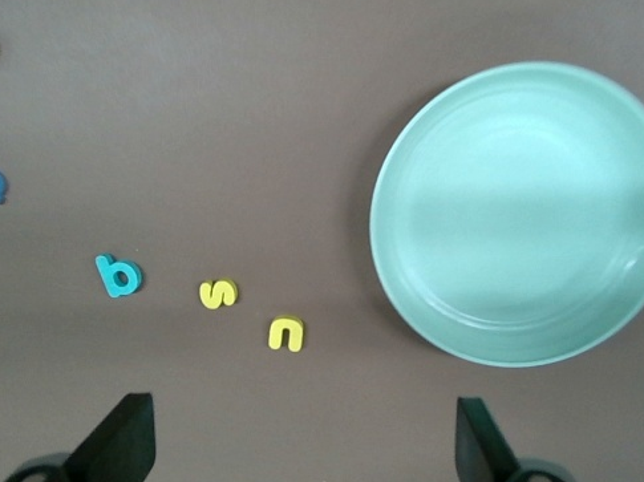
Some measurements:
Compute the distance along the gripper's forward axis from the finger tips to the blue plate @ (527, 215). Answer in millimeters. 190
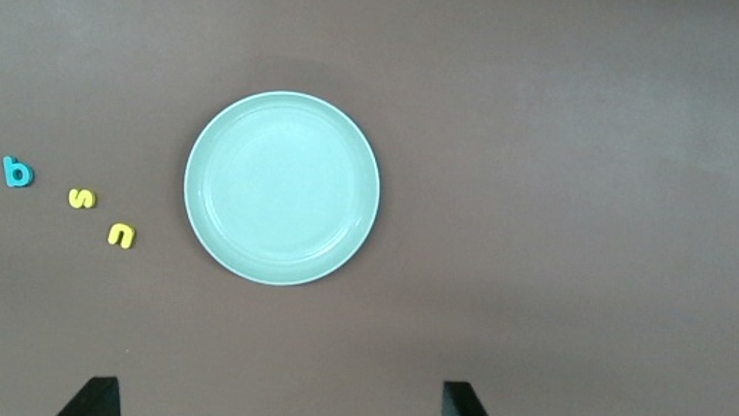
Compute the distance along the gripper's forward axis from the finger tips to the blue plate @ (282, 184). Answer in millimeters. 419
